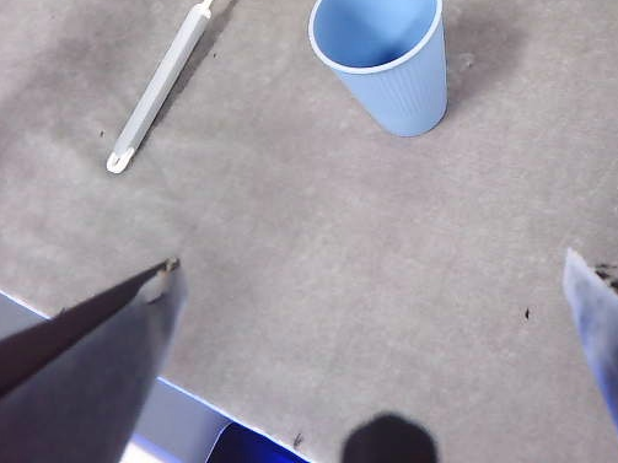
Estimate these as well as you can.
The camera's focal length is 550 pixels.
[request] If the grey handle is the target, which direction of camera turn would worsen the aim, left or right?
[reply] right
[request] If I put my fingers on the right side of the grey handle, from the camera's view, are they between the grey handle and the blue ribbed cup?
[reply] yes
